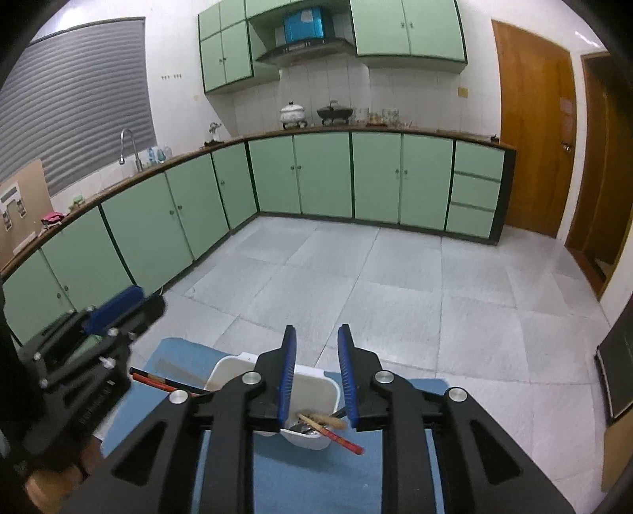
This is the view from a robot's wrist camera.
Prompt: With the spot at pixel (383, 218) as zero, what's the depth of the spot at pixel (263, 114) in cm? A rough figure will do. Number only.
Response: 36

Prompt: Tell me the distance between the spot at pixel (185, 394) and the spot at pixel (307, 122). Measure in cm. A rough figure will do. Number only.
Response: 232

Prompt: Which one is less deep in the scene, the spot at pixel (366, 407) or the spot at pixel (307, 122)?
Response: spot at pixel (366, 407)

Prompt: how far apart the spot at pixel (366, 407) and the spot at pixel (383, 218)
Measure in cm. A rough figure will do. Number only.
Response: 190

Prompt: What's the range from the camera to the spot at pixel (185, 394) in cm? A rough figure will do. Number only.
Response: 7

Prompt: Roughly how far is the spot at pixel (173, 310) from the spot at pixel (263, 114) in the actual scene in cm? A rough figure will do. Number only.
Response: 214

Prompt: How far off is the spot at pixel (482, 144) from whoever took this picture in cm? A rough figure will do. Number only.
Response: 118

Prompt: How far is the spot at pixel (173, 310) from me, looking through this camera in cm? A rough figure will do. Number only.
Response: 130

